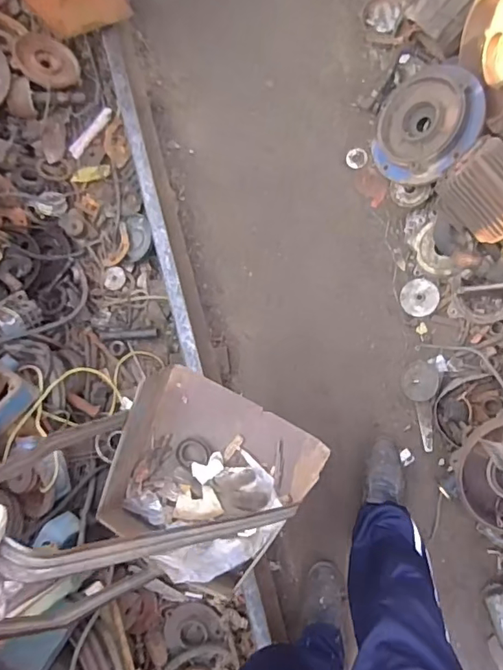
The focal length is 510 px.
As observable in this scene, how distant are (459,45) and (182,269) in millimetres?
856

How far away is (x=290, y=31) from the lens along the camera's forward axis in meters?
1.397

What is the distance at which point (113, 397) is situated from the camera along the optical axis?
4.396 ft

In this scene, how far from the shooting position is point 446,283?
1201 mm

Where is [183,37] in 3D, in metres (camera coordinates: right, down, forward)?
(-0.180, -0.827, 1.460)

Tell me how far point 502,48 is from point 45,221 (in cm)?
118.4

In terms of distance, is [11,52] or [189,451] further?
[11,52]

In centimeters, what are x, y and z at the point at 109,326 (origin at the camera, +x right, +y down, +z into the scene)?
(-36.0, -2.1, 136.6)

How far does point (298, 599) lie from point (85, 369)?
77.4 cm

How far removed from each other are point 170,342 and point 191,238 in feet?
0.926

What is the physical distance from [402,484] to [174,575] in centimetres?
59.1

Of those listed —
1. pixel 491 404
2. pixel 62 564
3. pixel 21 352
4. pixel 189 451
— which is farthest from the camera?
pixel 21 352

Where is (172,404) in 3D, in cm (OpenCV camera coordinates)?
(-14.9, 13.7, 101.5)

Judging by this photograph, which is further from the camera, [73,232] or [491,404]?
[73,232]

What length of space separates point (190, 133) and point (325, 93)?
0.380 metres

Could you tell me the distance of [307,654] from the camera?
103.0 centimetres

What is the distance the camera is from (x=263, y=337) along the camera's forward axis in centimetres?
132.8

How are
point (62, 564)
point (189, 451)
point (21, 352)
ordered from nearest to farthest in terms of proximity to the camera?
point (62, 564), point (189, 451), point (21, 352)

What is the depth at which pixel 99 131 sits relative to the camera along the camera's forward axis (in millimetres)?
1459

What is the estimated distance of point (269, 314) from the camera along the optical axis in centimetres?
133.2

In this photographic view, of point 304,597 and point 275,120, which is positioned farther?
point 275,120

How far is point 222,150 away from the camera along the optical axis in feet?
4.618

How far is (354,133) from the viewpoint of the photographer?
1331mm
